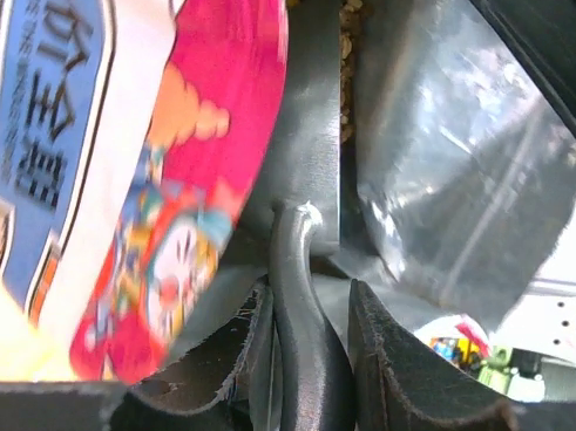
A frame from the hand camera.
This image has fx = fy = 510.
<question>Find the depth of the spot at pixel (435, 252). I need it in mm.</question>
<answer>Approximately 208 millimeters.</answer>
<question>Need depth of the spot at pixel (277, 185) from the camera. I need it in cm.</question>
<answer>The spot at pixel (277, 185) sits about 15.7 centimeters away.</answer>
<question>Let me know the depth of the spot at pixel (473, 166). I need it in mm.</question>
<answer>The depth is 192 millimeters.</answer>
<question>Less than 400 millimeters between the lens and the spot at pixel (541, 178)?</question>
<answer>Yes.</answer>
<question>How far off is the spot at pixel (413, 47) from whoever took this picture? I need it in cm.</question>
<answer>Roughly 17.7 centimeters from the viewpoint.</answer>
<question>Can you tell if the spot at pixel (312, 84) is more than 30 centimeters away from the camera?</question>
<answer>No.</answer>
